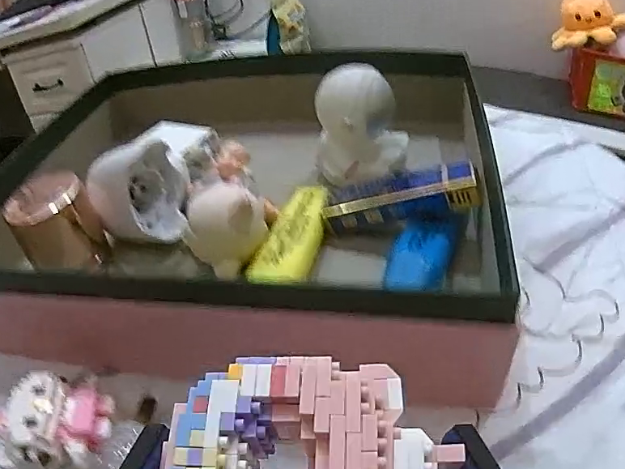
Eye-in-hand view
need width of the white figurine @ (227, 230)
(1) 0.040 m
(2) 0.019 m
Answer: 1
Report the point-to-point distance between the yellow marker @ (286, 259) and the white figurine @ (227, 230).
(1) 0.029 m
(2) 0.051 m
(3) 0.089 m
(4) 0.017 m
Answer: 1
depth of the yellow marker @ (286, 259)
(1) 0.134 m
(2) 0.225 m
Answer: 2
